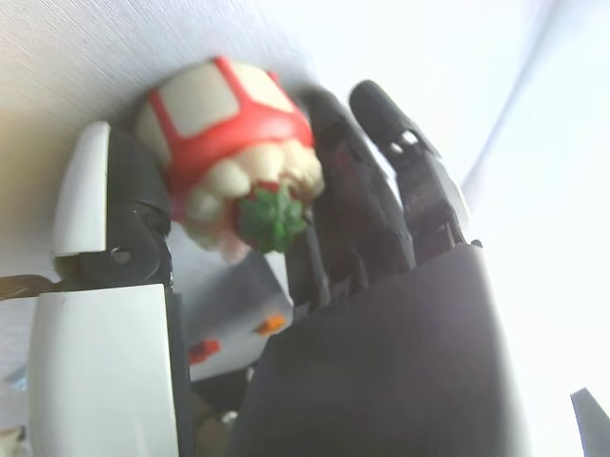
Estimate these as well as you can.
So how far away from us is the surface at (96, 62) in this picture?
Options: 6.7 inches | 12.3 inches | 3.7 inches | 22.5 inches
3.7 inches
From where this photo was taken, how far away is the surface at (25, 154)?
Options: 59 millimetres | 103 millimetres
103 millimetres
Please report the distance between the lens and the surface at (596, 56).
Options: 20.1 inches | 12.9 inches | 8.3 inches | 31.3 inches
8.3 inches
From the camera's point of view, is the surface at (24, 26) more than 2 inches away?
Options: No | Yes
Yes
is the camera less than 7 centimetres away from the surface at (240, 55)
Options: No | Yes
No
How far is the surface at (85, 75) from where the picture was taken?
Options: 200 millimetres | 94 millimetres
94 millimetres
